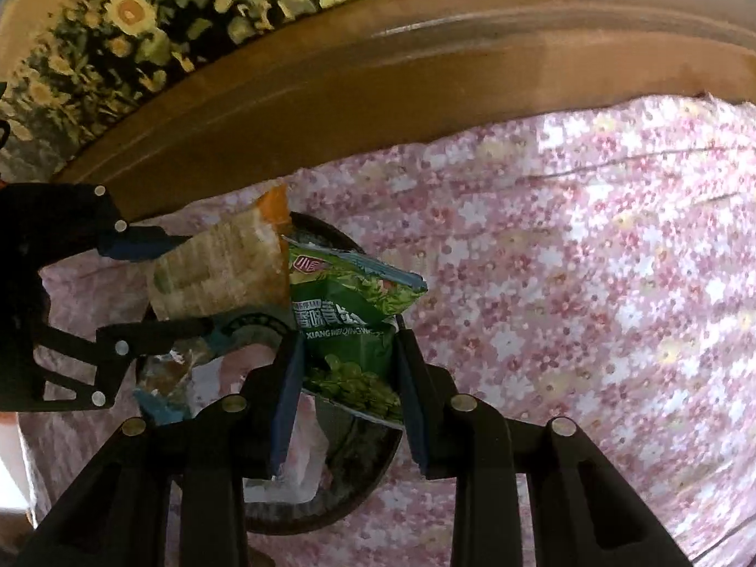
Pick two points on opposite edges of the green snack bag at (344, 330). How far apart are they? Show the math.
Real size ≈ 5.4 cm
Edges: (331, 401), (360, 253)
Apparent size = √((360 - 331)² + (401 - 253)²) = 151 px
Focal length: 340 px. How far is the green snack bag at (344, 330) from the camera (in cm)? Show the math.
Depth = focal length × real size / apparent size = 340 × 5.4 / 151 = 12.2 cm
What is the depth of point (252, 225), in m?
0.140
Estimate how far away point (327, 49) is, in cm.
12.7
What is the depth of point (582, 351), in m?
0.117
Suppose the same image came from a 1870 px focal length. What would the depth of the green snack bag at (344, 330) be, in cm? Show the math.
Depth = focal length × real size / apparent size = 1870 × 5.4 / 151 = 66.9 cm
